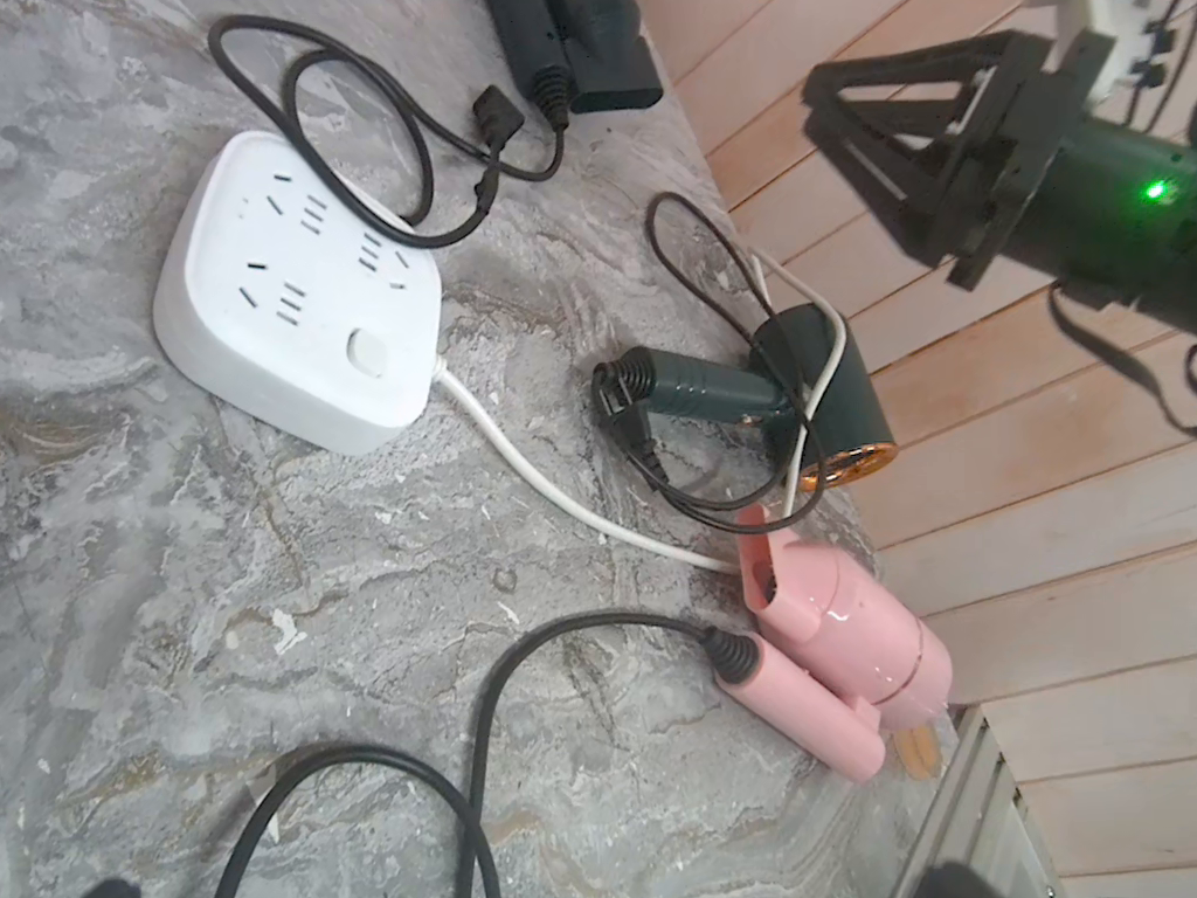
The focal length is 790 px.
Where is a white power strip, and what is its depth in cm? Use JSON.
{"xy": [299, 309], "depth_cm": 26.8}
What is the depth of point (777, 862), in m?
0.40
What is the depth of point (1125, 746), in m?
0.62
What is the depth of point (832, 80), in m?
0.33
